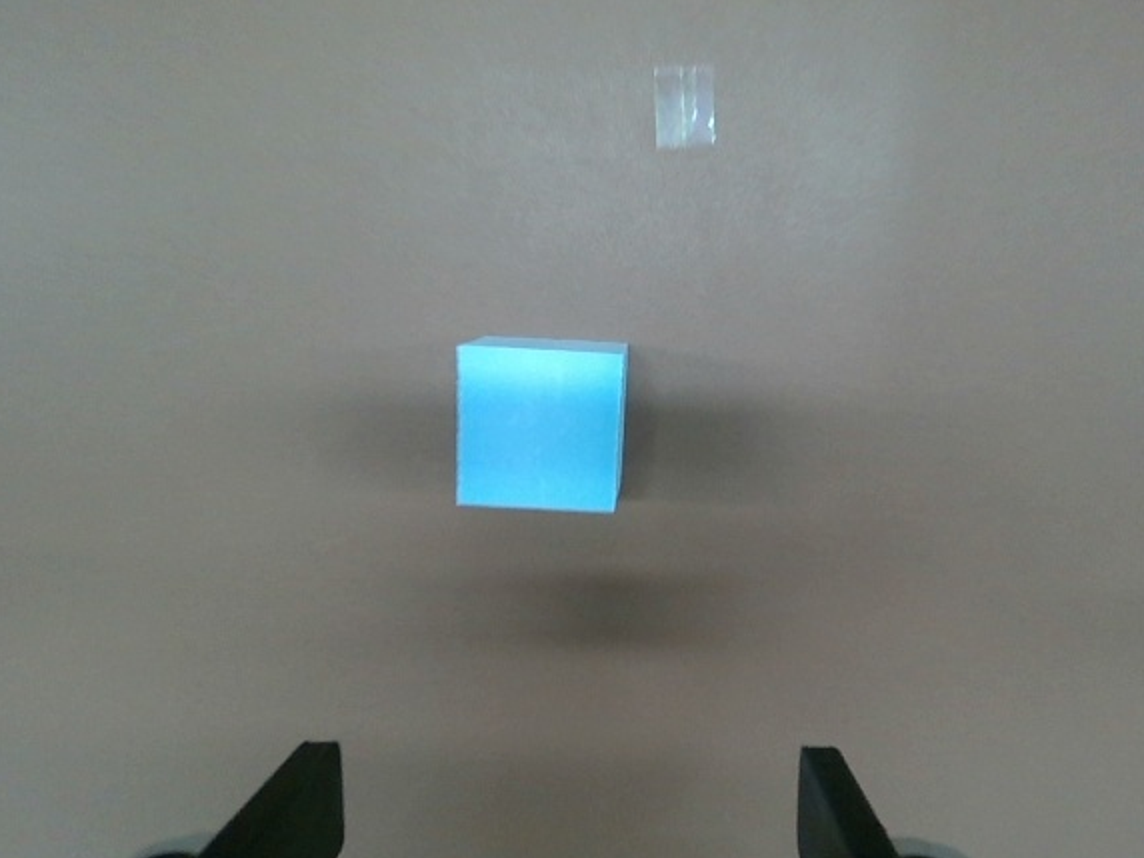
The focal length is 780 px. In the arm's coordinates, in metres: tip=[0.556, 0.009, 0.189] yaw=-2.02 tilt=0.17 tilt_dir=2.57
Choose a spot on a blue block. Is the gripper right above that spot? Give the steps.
Blue block: pixel (539, 401)
Going straight down, the gripper lands at: (607, 496)
Error right in the picture ≈ -0.022 m
Error up in the picture ≈ 0.054 m
Picture right, in the arm's axes = (cos(yaw), sin(yaw)) = (cos(-2.02), sin(-2.02)) = (-0.434, -0.901)
Picture up, in the arm's axes = (-sin(yaw), cos(yaw)) = (0.901, -0.434)
Move = error right · picture right + error up · picture up = -0.022 · (-0.434, -0.901) + 0.054 · (0.901, -0.434) = (0.058, -0.004) m
Target = tip + move = (0.556, 0.009) + (0.058, -0.004) = (0.614, 0.005) m
Distance to move = √(0.058² + (-0.004)²) = 0.058 m
Lined up (within 0.02 m)? 0.058 ≥ 0.02, so no
